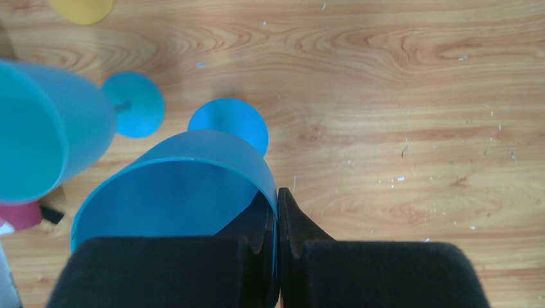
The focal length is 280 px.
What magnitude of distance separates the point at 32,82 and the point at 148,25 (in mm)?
172

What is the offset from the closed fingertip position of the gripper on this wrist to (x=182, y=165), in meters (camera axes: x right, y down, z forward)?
(-0.051, -0.014, 0.001)

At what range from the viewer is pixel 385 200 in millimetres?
349

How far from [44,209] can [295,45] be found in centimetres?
36.2

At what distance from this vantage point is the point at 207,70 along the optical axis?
0.304m

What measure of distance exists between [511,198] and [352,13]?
0.307m

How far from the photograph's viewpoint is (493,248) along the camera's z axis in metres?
0.370

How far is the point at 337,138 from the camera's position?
32.6 centimetres

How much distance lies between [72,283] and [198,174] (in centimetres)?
12.5

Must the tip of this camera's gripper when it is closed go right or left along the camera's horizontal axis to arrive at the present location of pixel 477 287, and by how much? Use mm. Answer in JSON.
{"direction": "right", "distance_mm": 23}

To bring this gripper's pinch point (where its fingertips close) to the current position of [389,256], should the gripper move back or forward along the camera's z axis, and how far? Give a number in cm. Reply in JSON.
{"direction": "back", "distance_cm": 11.7}

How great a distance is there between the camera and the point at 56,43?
0.964ft

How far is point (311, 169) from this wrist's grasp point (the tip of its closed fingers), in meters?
0.192

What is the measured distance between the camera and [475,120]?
1.059 feet

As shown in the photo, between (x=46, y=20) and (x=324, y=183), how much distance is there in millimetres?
352

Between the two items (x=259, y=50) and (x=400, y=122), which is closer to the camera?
(x=259, y=50)

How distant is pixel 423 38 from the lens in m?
0.298

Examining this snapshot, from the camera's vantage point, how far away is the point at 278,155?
33.1 cm

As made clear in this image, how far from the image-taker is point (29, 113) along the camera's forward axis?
193 mm

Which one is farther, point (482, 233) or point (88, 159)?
point (482, 233)

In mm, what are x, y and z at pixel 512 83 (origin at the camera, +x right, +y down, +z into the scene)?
(268, -83, 312)

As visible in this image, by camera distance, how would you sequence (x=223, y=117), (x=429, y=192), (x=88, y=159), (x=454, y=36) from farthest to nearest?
1. (x=429, y=192)
2. (x=454, y=36)
3. (x=223, y=117)
4. (x=88, y=159)

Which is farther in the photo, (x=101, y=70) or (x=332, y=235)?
(x=332, y=235)

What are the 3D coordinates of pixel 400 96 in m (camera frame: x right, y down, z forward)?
(0.140, -0.069, 0.314)

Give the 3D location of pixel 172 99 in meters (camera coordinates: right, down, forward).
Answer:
(-0.118, -0.064, 0.312)

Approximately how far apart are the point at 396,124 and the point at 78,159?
1.005ft

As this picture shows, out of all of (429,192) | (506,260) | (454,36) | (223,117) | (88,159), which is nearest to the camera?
(88,159)
